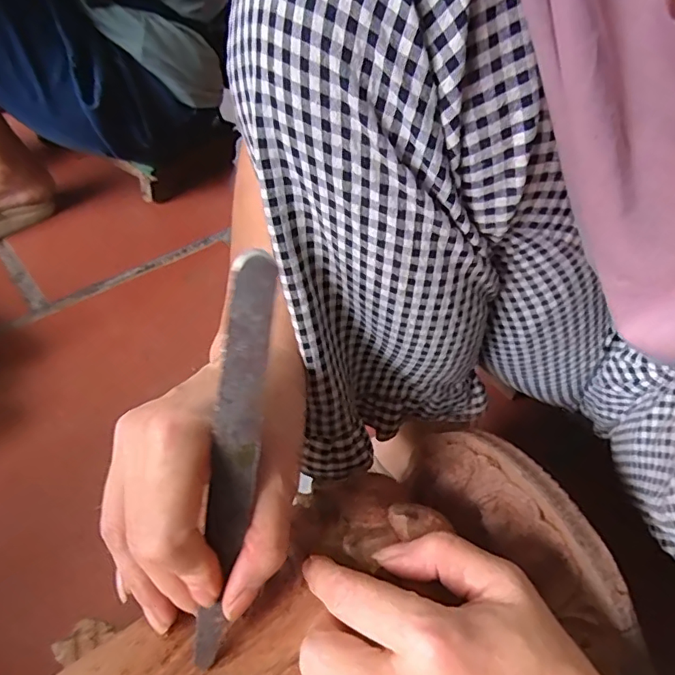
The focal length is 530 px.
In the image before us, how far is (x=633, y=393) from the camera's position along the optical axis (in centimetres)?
36.1

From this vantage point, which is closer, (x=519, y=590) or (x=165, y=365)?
(x=519, y=590)

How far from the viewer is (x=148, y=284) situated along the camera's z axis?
676 mm

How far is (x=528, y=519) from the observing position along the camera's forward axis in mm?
270

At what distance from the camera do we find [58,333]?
1.978 feet

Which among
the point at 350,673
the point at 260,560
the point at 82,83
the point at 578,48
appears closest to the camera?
the point at 578,48

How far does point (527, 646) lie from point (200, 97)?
2.202 ft

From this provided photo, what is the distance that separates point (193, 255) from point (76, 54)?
262 millimetres

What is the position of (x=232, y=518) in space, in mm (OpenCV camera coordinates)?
(-44, 75, 217)

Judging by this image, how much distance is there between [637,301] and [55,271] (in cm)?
68.0

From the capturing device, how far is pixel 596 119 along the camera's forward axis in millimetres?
179

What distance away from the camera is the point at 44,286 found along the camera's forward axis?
664mm

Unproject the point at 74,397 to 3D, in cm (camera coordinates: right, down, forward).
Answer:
(-28.0, 6.4, 55.8)

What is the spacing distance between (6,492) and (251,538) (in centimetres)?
38.6

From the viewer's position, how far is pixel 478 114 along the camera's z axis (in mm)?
182

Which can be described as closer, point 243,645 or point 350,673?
point 350,673

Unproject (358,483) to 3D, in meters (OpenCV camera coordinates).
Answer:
(0.013, 0.086, 0.311)

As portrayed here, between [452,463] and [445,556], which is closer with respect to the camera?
[445,556]

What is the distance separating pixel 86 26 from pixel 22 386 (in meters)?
0.407

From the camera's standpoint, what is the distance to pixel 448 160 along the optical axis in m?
0.189

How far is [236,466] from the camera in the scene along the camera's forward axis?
214mm

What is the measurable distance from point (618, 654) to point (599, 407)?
19.1cm

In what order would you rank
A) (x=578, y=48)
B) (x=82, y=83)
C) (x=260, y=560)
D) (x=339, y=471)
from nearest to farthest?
(x=578, y=48) → (x=260, y=560) → (x=339, y=471) → (x=82, y=83)
